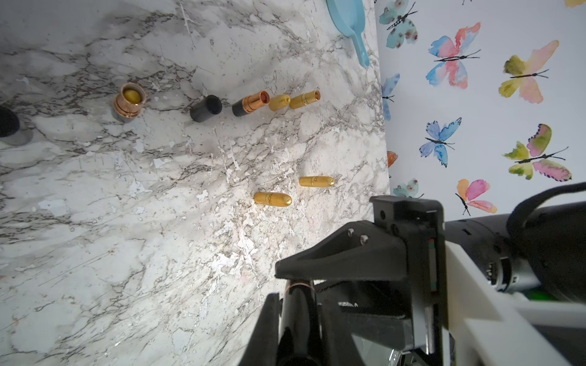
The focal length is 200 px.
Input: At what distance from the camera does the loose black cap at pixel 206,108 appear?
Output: It's roughly 226 mm from the lens.
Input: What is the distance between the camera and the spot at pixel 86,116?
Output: 189 mm or so.
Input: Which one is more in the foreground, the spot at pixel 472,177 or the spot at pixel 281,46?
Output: It looks like the spot at pixel 281,46 is nearer.
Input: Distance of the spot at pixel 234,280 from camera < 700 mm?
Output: Yes.
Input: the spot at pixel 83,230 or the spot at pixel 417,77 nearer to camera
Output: The closer one is the spot at pixel 83,230.
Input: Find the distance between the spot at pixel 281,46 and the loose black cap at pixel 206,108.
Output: About 205 mm, straight-line.
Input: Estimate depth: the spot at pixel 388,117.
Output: 743 mm or so.
